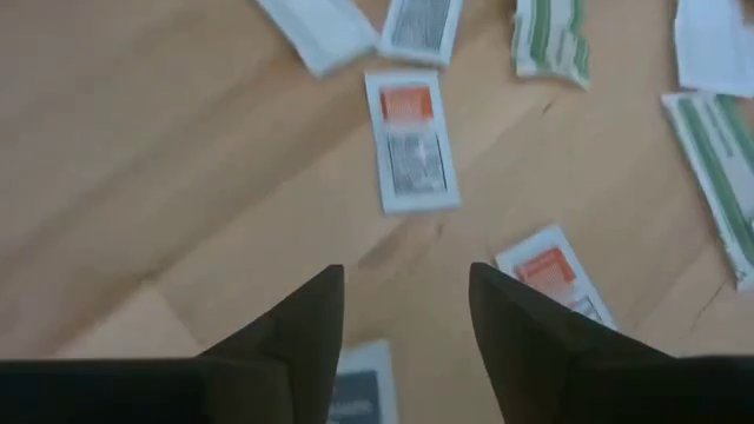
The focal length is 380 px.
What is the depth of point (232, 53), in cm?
16.1
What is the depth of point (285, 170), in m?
0.150
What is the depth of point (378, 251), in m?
0.145
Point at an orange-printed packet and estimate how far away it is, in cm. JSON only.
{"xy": [410, 140], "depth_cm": 15.7}
